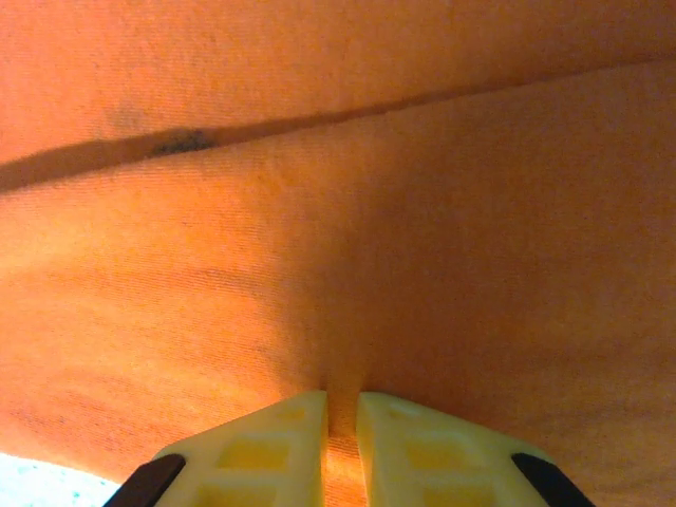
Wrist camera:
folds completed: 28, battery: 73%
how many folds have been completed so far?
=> 28 folds have been completed.
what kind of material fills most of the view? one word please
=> fabric
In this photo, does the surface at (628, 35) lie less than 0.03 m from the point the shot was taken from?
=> no
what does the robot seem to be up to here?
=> it looks like it's handling or folding a piece of fabric.
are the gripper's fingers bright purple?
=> no, the gripper's fingers are yellowish.
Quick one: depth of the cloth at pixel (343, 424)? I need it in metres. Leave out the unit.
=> 0.093
